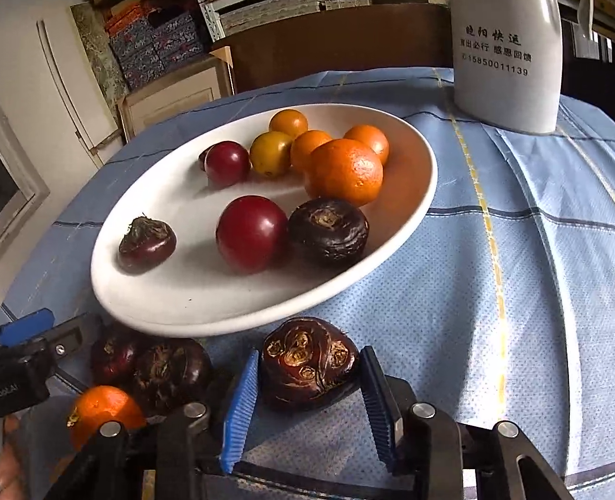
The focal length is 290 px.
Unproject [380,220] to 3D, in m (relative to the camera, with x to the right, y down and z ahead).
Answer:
(0.041, -0.017, 0.160)

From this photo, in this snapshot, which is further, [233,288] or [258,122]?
[258,122]

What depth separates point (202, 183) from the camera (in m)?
0.26

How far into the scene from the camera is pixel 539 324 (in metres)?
0.11

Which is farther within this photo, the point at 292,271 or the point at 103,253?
the point at 103,253

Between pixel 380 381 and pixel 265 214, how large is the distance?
0.317 ft

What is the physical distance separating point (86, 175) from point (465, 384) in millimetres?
1542

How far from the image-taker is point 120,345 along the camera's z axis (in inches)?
5.40

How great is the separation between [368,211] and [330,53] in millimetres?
1023

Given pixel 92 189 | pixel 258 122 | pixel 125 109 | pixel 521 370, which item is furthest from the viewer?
pixel 125 109

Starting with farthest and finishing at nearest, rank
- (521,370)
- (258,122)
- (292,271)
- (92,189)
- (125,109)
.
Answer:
(125,109)
(92,189)
(258,122)
(292,271)
(521,370)

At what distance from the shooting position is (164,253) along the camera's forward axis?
0.18 metres

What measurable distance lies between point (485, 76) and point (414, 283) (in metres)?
0.26

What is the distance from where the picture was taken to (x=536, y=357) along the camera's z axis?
100mm

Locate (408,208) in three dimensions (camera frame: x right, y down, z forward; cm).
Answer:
(5.1, -2.2, 14.1)

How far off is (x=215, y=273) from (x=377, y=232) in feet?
0.32

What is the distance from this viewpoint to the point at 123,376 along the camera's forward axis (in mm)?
126

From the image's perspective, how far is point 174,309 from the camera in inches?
6.01

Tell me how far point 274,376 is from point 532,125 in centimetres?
34.8

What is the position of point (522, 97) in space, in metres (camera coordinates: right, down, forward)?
(0.223, -0.170, 0.214)

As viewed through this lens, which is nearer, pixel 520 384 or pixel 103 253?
pixel 520 384

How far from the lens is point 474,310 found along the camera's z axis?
12.4 cm

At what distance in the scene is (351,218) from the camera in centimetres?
14.2
